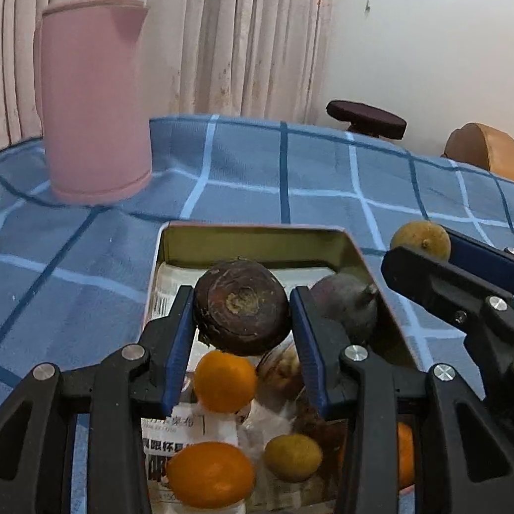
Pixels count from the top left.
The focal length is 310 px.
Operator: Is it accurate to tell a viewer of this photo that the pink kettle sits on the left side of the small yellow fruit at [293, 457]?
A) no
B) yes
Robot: B
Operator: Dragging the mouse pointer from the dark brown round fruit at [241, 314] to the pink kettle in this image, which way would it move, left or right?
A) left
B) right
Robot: A
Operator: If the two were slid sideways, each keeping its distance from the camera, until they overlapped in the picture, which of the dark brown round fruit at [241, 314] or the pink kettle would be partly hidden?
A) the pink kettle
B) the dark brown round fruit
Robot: A
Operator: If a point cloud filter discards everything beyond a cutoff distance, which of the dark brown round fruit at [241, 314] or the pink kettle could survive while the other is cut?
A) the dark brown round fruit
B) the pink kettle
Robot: A
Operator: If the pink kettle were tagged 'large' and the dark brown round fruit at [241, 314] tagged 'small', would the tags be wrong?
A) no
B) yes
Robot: A
